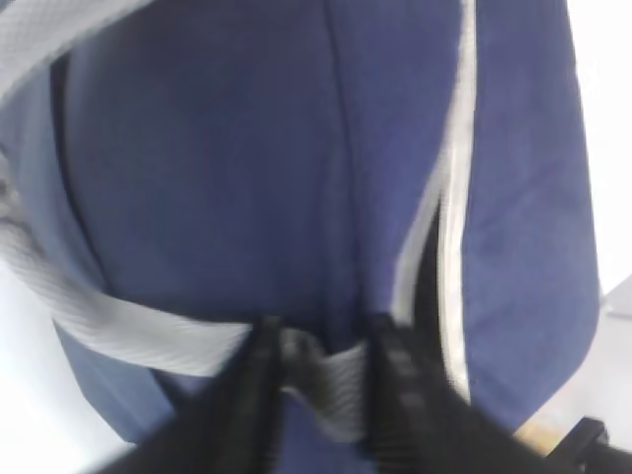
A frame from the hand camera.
What's the 3D distance the spot at pixel (7, 296) to the spot at pixel (378, 378)?
That's roughly 9.1 in.

Camera-to-spot at pixel (7, 296) range?
I'd estimate 9.7 in.

Looking at this photo, is the spot at pixel (245, 384) or the spot at pixel (37, 391) farther from where the picture was taken?
The spot at pixel (37, 391).

Please verify whether the lens is less than 7 in from the spot at pixel (367, 370).
Yes.

Estimate the camera's range to the spot at pixel (378, 378).
The depth is 3.4 in.

How far away from the viewer does the spot at pixel (462, 443) sit?
About 2.6 in.

